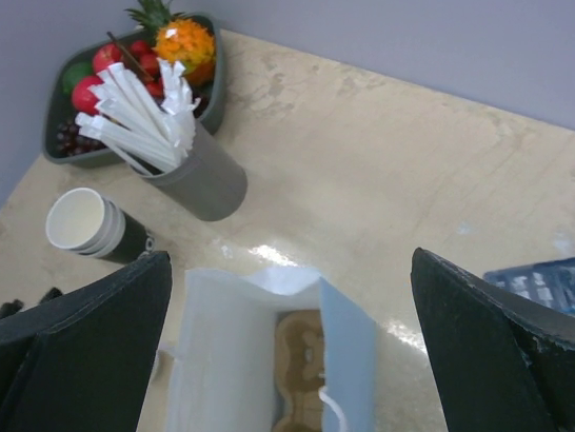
In this photo, of pixel <515, 406> and pixel <46, 52>, the more distant one is pixel <46, 52>.
Comparing how far pixel <528, 267> and pixel <192, 350> are from the camera, the farther is pixel <528, 267>.
The estimated depth of pixel <193, 390> from the camera is 307 millimetres.
Straight-line distance, pixel <528, 267> to pixel <46, 52>: 885 millimetres.
Comparing pixel <305, 58> with pixel <543, 77>, the nearer to the camera is pixel <543, 77>.
A string stretched from pixel <192, 350> to pixel <515, 406> would measure 260 millimetres.
As the crow flies, pixel <543, 77> to pixel <305, 58> is 367 millimetres.
